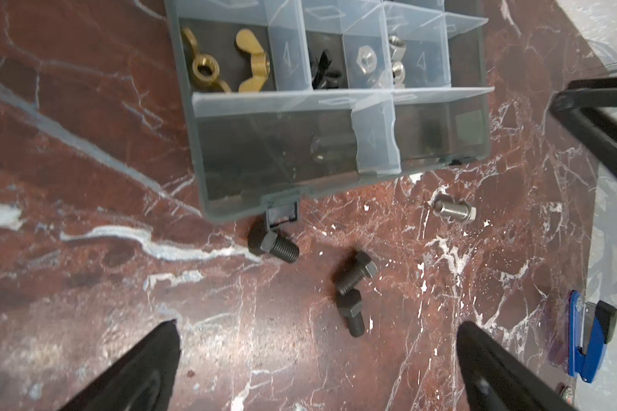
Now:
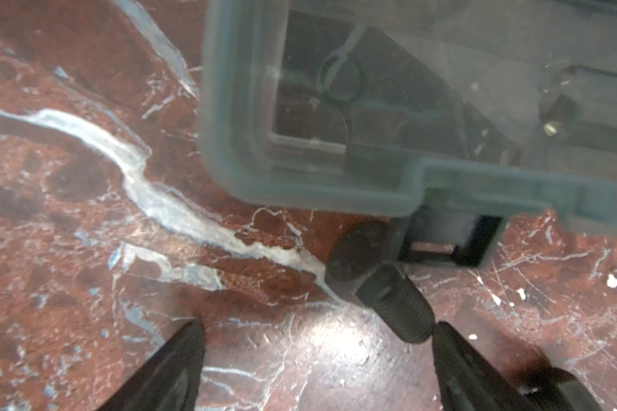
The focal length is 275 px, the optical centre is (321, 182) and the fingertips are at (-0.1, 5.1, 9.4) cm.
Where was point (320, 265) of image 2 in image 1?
[245, 248]
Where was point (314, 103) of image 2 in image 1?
[222, 182]
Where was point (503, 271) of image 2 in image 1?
[322, 220]
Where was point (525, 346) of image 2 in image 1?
[343, 248]
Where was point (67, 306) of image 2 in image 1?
[127, 319]
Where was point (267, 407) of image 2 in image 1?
[240, 326]
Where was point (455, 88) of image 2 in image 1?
[276, 157]
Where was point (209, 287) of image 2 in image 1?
[196, 279]
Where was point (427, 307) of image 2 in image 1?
[297, 247]
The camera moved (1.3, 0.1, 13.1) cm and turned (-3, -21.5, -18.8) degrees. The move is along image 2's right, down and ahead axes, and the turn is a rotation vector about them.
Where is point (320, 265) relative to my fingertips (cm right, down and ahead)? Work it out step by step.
Match in image 1: (245, 248)
Lens distortion: small, but non-square pixels can throw off triangulation
Depth by eye ≈ 10.0 cm
Right of the camera ≈ 0.0 cm
Down from the camera ≈ 2.8 cm
From the fingertips = (right, down, depth) - fingertips = (0.0, 2.8, 10.0) - (-0.1, 5.1, 9.4) = (0.1, -2.3, 0.6) cm
If I closed now, would that point be between the fingertips? no
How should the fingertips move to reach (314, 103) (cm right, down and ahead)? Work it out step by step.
Match in image 1: (222, 182)
Lens distortion: small, but non-square pixels can throw off triangulation
Depth by eye ≈ 8.8 cm
Right of the camera = (x - centre x) * depth / focal length = (314 - 321) * 8.8 / 275 = -0.2 cm
Down from the camera = (y - centre y) * depth / focal length = (103 - 182) * 8.8 / 275 = -2.5 cm
From the fingertips = (right, down, depth) - fingertips = (-0.2, -2.5, 8.8) - (-0.1, 5.1, 9.4) = (-0.1, -7.6, -0.6) cm
If I closed now, would that point be between the fingertips? no
